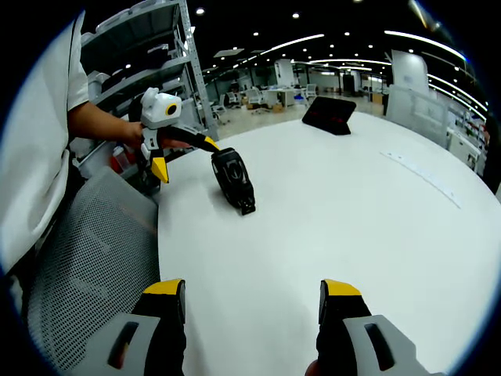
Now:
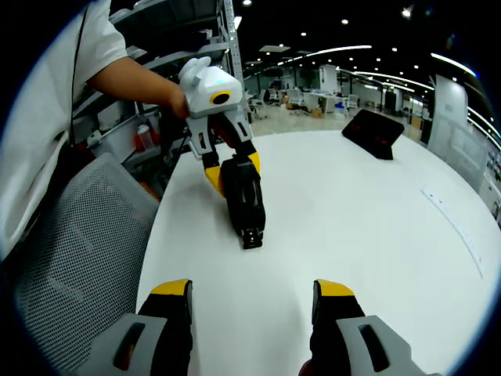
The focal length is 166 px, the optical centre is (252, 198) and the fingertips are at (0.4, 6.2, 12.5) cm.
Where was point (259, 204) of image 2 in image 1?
[246, 179]
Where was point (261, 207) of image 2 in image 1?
[248, 182]
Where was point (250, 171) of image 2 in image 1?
[235, 155]
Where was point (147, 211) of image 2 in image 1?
[149, 213]
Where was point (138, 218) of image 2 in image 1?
[143, 220]
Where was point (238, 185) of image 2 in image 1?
[229, 166]
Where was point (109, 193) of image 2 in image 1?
[114, 200]
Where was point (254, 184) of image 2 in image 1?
[241, 164]
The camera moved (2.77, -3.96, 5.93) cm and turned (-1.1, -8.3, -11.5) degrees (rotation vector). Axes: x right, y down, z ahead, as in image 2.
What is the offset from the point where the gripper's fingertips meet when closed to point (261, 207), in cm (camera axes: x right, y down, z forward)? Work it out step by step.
In image 1: (248, 182)
Lens distortion: small
Without the rotation = (248, 182) rotated by (1.1, 8.3, 11.5) degrees = (276, 181)
Parallax in y = 181 − 207 = -26 px
Pixels from centre = 181 − 198 = -17 px
Depth = (focal length × move down − pixels from centre × move ahead) ÷ parallax = (166 × (-3.96) − (-17) × 5.93) ÷ (-26) = (-657.36 − (-100.81)) ÷ (-26) = -556.55 ÷ (-26) = 21.4 cm
Right of the camera = (x − centre x) × depth ÷ focal length = (261 − 252) × 21.4 ÷ 166 = 1.2 cm
Down from the camera = (y − centre y) × depth ÷ focal length = (207 − 198) × 21.4 ÷ 166 = 1.2 cm
From the fingertips = (right, down, depth) − fingertips = (1.2, 1.2, 21.4) − (0.4, 6.2, 12.5) = (0.8, -5.0, 8.9) cm
If I closed now, would that point be between the fingertips? no
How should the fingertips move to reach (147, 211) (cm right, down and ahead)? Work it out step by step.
In image 1: (149, 213)
Lens distortion: large, but it has little effect on this depth
Without the rotation = (149, 213) rotated by (1.1, 8.3, 11.5) degrees = (179, 192)
Parallax in x = 179 − 147 = 32 px
Pixels from centre = 179 − 252 = -73 px
Depth = (focal length × move right − pixels from centre × move ahead) ÷ parallax = (166 × 2.77 − (-73) × 5.93) ÷ 32 = (459.82 − (-432.89)) ÷ 32 = 892.71 ÷ 32 = 27.9 cm
Right of the camera ≈ -20.7 cm
Down from the camera ≈ 2.7 cm
From the fingertips = (right, down, depth) − fingertips = (-20.7, 2.7, 27.9) − (0.4, 6.2, 12.5) = (-21.1, -3.5, 15.4) cm
If I closed now, would that point be between the fingertips? no
